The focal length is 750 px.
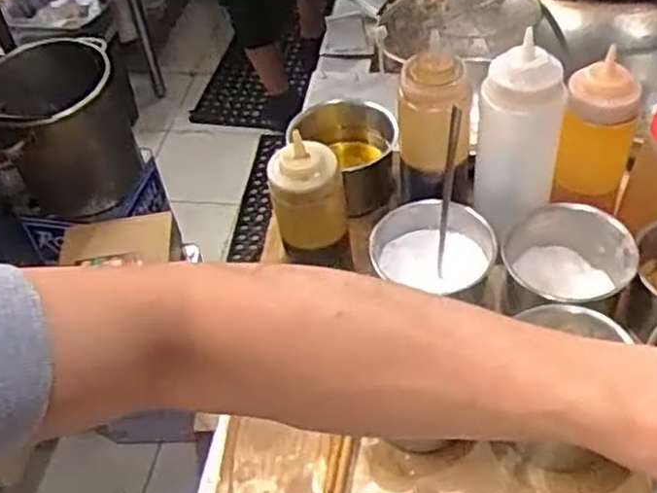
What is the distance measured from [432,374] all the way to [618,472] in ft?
1.31

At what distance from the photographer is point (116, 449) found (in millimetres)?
1566

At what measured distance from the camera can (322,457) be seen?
26.41 inches

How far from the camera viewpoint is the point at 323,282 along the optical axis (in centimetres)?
32.8

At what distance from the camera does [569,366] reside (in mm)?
301

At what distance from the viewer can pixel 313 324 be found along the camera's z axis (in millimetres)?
308

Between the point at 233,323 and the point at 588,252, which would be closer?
the point at 233,323

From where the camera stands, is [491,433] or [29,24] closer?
[491,433]

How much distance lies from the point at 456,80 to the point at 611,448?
0.44 m

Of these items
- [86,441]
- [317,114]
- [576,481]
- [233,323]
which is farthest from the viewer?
[86,441]

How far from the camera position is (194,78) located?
2.42m

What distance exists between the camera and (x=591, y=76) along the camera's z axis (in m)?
0.68

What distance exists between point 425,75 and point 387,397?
1.399 ft

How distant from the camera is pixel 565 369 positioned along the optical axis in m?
0.30

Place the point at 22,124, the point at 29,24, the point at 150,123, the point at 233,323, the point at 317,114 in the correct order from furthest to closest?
the point at 150,123
the point at 29,24
the point at 22,124
the point at 317,114
the point at 233,323

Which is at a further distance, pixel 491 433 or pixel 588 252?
pixel 588 252

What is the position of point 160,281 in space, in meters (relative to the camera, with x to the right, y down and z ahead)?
(-0.070, 0.015, 0.315)

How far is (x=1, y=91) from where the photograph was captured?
131.3 cm

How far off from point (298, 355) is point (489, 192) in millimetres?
460

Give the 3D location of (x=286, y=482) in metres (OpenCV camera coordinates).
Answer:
(-0.038, 0.211, 0.667)

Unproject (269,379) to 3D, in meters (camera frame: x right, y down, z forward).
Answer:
(-0.025, 0.057, 0.318)

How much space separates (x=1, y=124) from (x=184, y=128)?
91.4cm

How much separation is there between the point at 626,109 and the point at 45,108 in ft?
3.27
